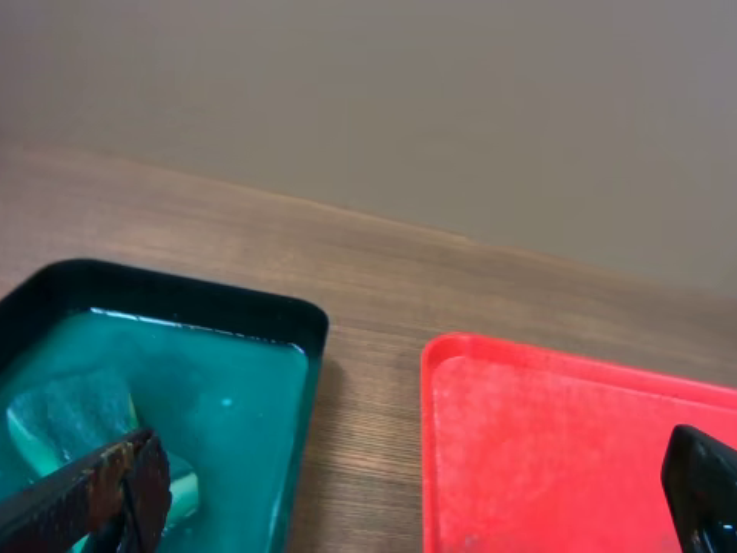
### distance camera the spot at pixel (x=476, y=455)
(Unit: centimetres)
About 31.5 cm.

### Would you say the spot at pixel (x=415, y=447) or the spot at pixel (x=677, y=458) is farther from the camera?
The spot at pixel (x=415, y=447).

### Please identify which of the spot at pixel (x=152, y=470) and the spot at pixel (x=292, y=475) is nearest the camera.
The spot at pixel (x=152, y=470).

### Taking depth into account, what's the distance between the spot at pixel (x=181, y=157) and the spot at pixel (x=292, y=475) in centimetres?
About 44.3 cm.

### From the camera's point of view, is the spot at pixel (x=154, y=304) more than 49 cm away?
No.

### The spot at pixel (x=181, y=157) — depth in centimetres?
About 59.7 cm.

